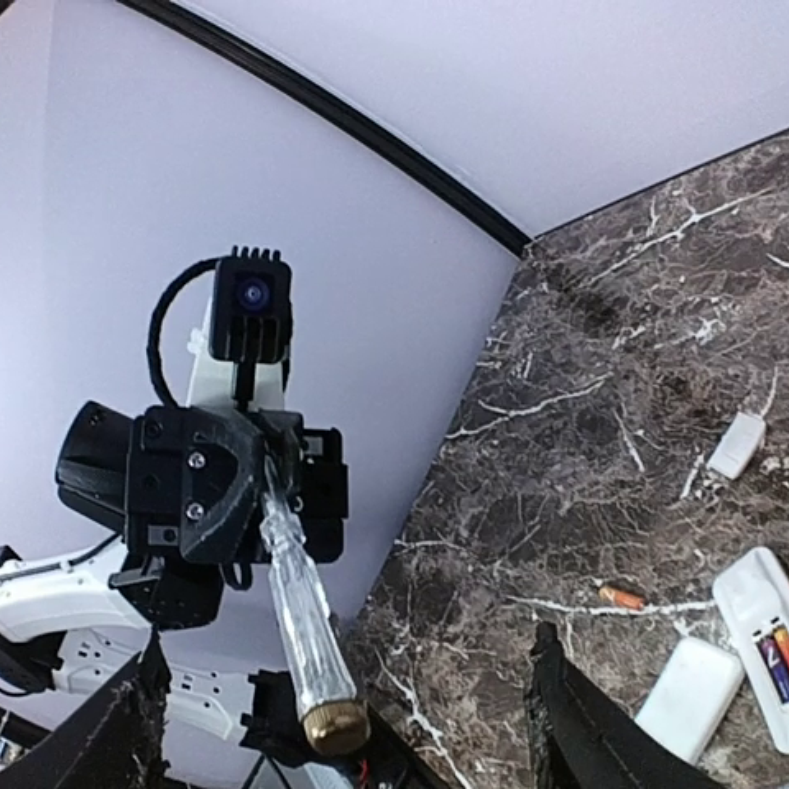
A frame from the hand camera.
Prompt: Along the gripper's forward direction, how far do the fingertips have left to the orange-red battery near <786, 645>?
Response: 84 millimeters

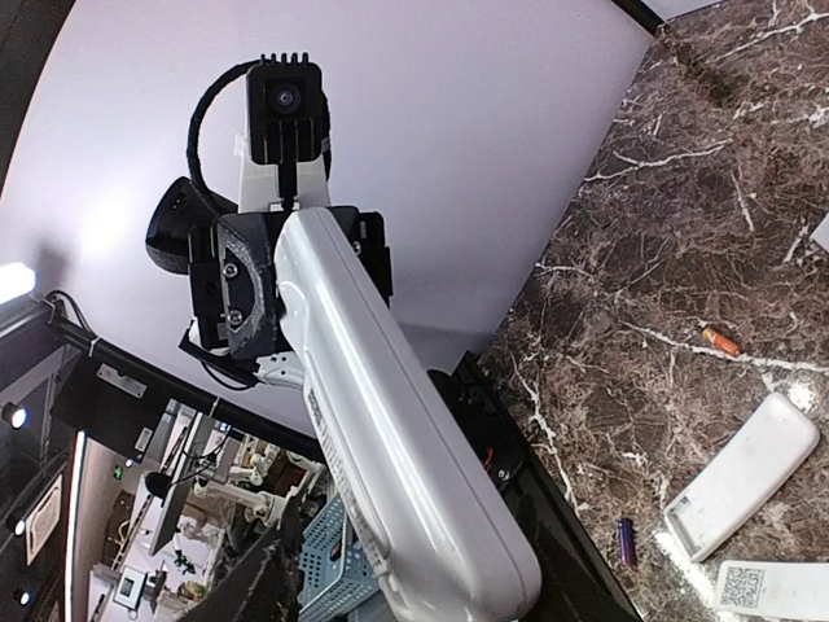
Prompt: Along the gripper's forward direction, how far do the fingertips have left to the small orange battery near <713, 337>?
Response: 214 millimeters

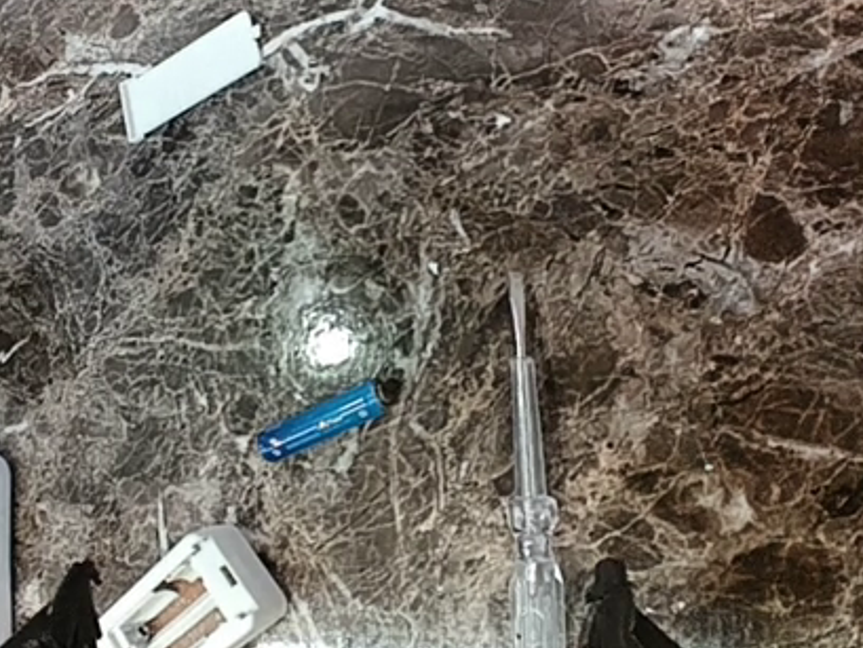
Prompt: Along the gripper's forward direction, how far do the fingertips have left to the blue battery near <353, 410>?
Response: 96 millimeters

